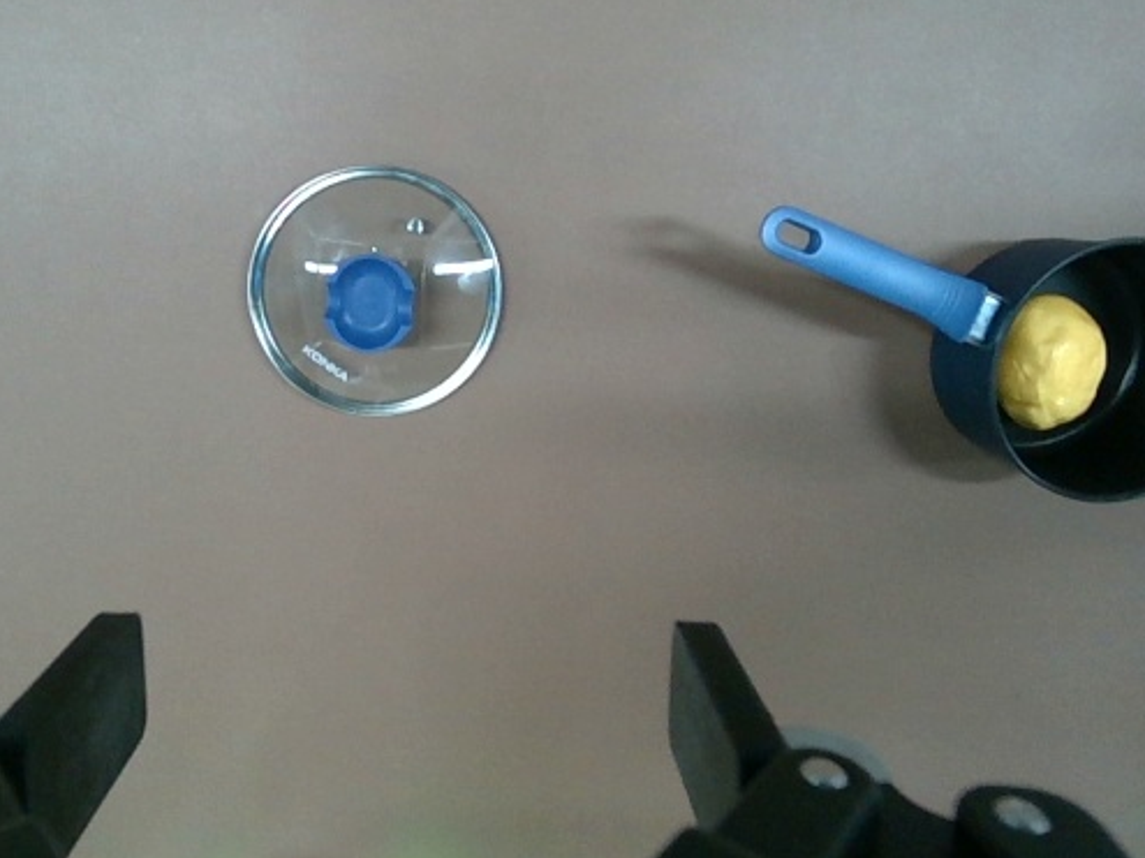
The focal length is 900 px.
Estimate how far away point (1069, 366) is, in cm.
57.8
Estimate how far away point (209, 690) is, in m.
0.664
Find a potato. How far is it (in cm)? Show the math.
Location: (1055, 364)
Edge pixels: (1030, 429), (1072, 302)
Size in the image = √((1072 − 1030)² + (429 − 302)²) = 134 px
Real size ≈ 8.9 cm
Distance from the camera = focal length × real size / size in the image = 900 × 8.9 / 134 = 59.8 cm
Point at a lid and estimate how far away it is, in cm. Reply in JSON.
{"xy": [378, 292], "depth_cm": 56.3}
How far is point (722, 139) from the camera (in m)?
0.608
